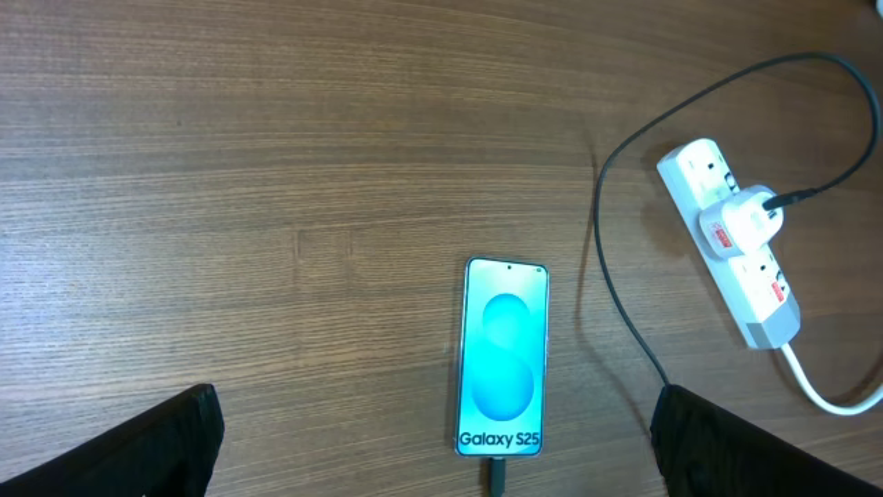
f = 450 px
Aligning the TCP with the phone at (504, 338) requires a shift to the right.
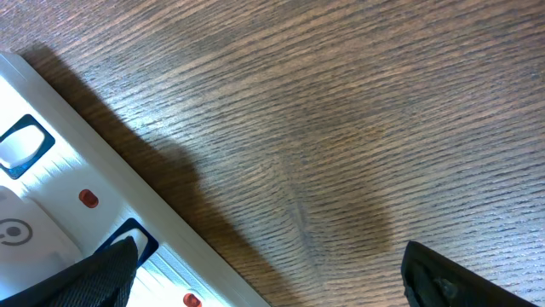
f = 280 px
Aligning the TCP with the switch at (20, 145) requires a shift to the left.
